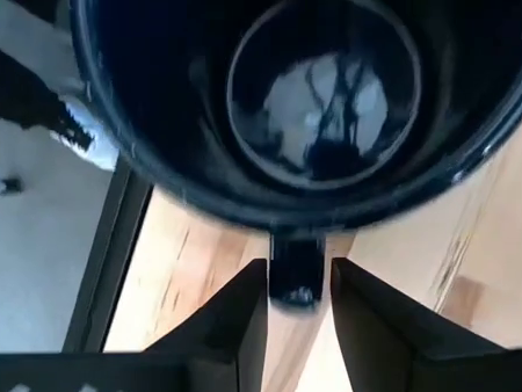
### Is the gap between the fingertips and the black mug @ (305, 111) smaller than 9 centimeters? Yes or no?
yes

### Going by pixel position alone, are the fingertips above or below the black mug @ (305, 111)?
below

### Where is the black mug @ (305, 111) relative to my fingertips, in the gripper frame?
right by 0.4 centimeters, up by 4.0 centimeters and forward by 5.4 centimeters

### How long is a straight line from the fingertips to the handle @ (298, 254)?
0.9 centimeters

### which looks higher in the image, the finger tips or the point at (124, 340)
the finger tips

